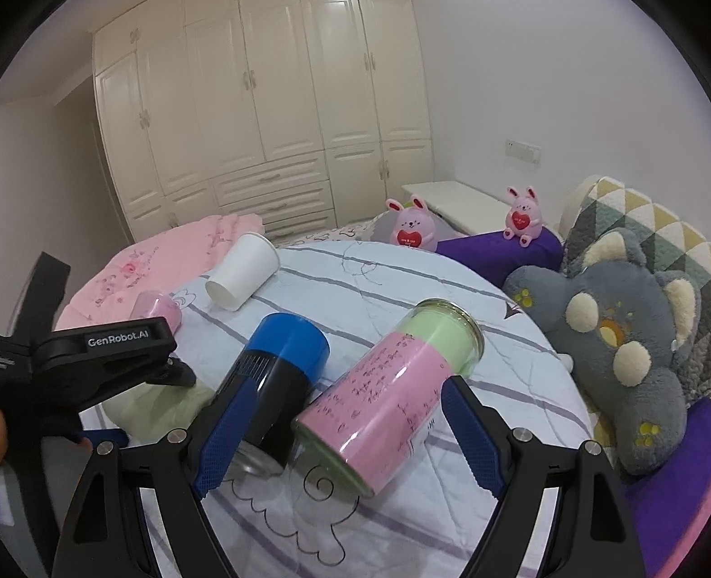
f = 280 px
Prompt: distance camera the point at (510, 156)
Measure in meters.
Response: 1.085

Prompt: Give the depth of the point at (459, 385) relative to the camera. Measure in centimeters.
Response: 10.0

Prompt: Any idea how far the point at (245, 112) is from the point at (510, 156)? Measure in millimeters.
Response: 1568

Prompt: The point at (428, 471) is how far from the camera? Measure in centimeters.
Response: 14.8

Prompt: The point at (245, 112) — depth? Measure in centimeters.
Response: 144.3

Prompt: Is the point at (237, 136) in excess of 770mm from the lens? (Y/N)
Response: Y

